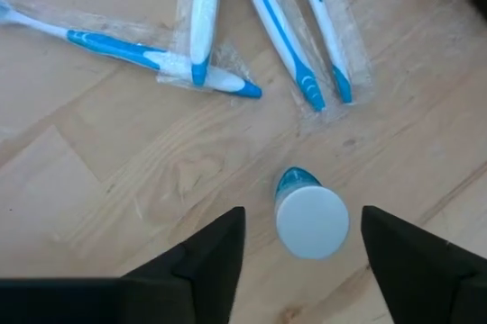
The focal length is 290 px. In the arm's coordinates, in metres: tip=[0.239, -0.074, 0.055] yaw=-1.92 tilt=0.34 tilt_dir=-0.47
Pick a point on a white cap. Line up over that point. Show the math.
White cap: pixel (311, 211)
Spot straight below the gripper: (301, 215)
Offset right in the image ≈ 0.002 m
Offset up in the image ≈ 0.004 m
Image right, in the arm's axes = (cos(yaw), sin(yaw)) = (cos(-1.92), sin(-1.92)) = (-0.342, -0.940)
Image up, in the arm's axes = (-sin(yaw), cos(yaw)) = (0.940, -0.342)
Move = offset right · image right + offset up · image up = 0.002 · (-0.342, -0.940) + 0.004 · (0.940, -0.342) = (0.003, -0.003) m
New position = tip + move = (0.239, -0.074) + (0.003, -0.003) = (0.242, -0.077) m
Distance to move = √(0.003² + (-0.003)²) = 0.004 m
Already lined up (within 0.02 m)? 0.004 < 0.02, so yes
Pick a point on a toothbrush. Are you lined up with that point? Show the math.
Toothbrush: pixel (283, 37)
Spot straight below the gripper: (301, 215)
Offset right in the image ≈ -0.002 m
Offset up in the image ≈ 0.096 m
Image right, in the arm's axes = (cos(yaw), sin(yaw)) = (cos(-1.92), sin(-1.92)) = (-0.342, -0.940)
Image up, in the arm's axes = (-sin(yaw), cos(yaw)) = (0.940, -0.342)
Move = offset right · image right + offset up · image up = -0.002 · (-0.342, -0.940) + 0.096 · (0.940, -0.342) = (0.091, -0.031) m
New position = tip + move = (0.239, -0.074) + (0.091, -0.031) = (0.330, -0.105) m
Distance to move = √(0.091² + (-0.031)²) = 0.096 m
Lined up (within 0.02 m)? 0.096 ≥ 0.02, so no
